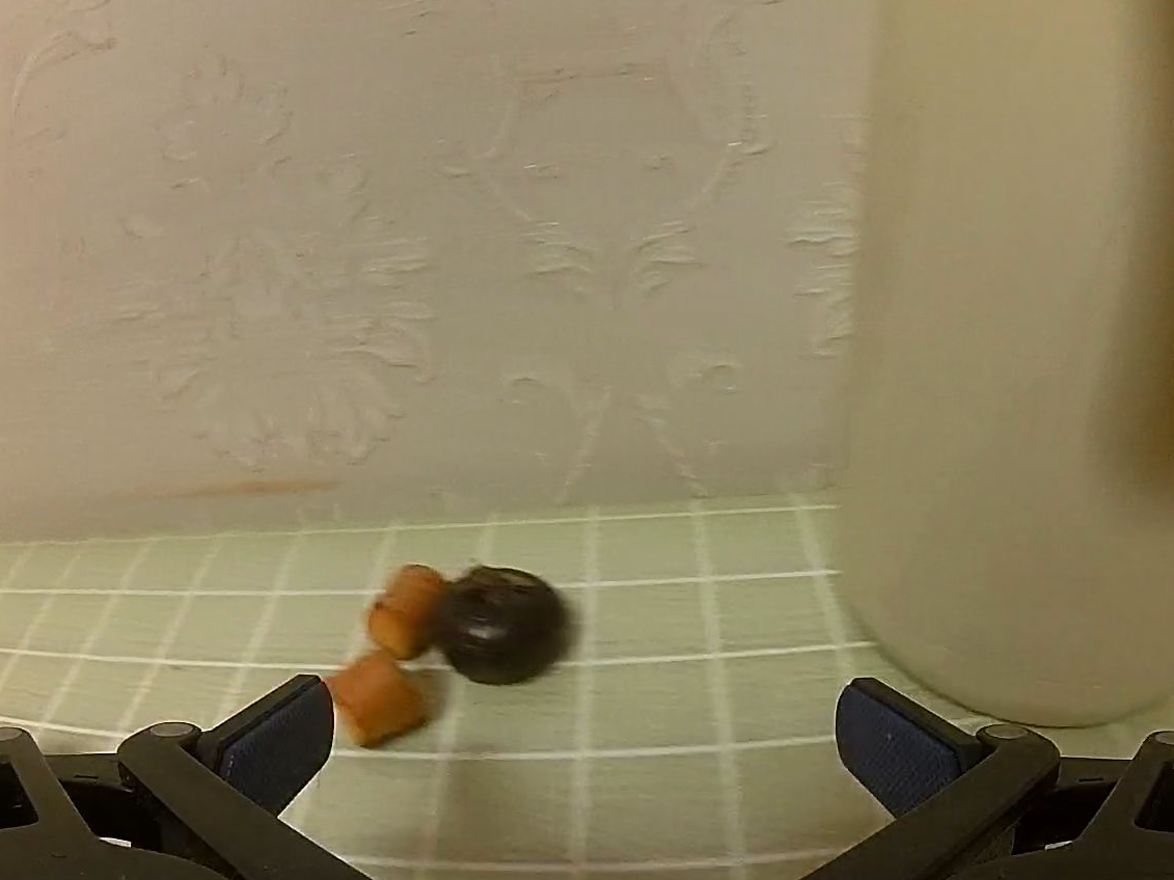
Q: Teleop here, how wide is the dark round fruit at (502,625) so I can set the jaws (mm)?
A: 39 mm.
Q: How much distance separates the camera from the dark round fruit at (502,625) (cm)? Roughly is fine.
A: 22 cm.
